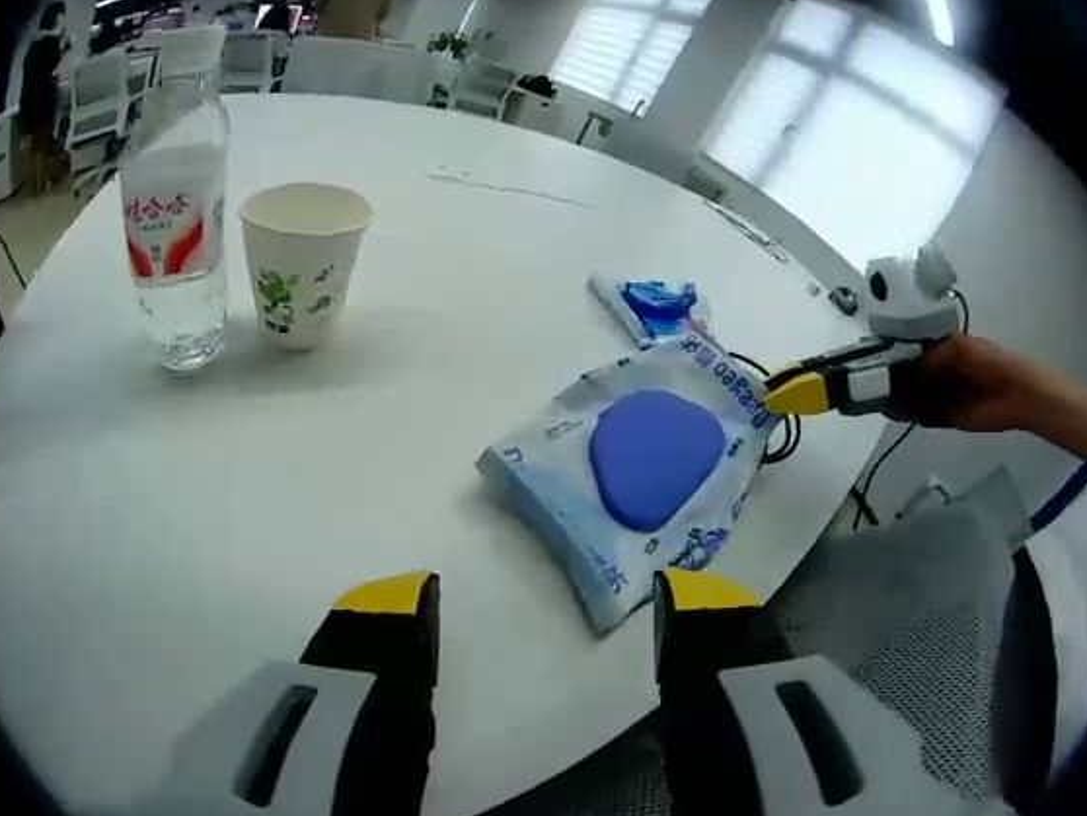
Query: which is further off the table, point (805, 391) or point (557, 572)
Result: It's point (805, 391).
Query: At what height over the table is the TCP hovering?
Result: I'd estimate 2.3 inches.
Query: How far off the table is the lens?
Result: It's 6.8 inches up.
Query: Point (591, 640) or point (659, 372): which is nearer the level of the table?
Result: Point (591, 640) is lower.
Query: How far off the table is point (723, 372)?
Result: It's 2.0 inches up.
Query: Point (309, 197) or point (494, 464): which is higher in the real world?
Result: It's point (309, 197).
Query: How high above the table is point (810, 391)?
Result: It's 3.4 inches up.
